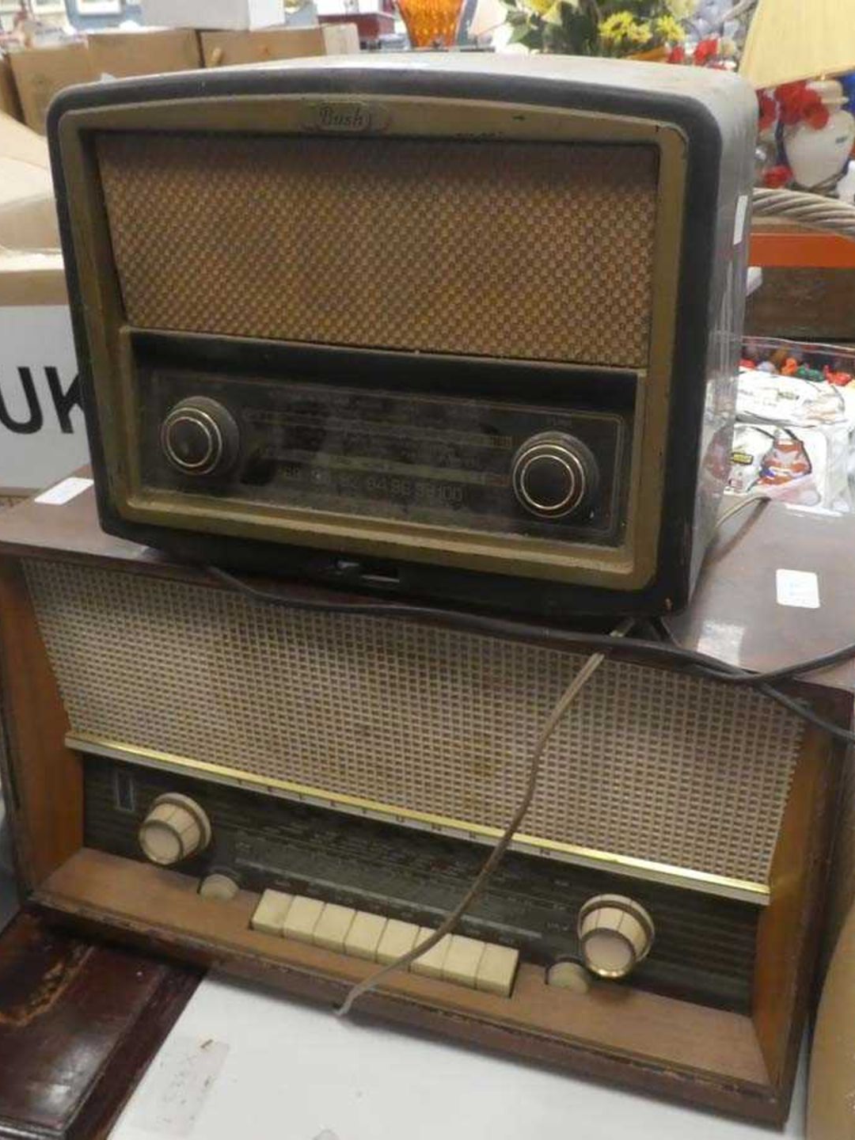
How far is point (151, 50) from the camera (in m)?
1.622
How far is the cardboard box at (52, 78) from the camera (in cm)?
160.6
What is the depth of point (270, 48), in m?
1.603
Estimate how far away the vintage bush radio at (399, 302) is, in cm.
49.2
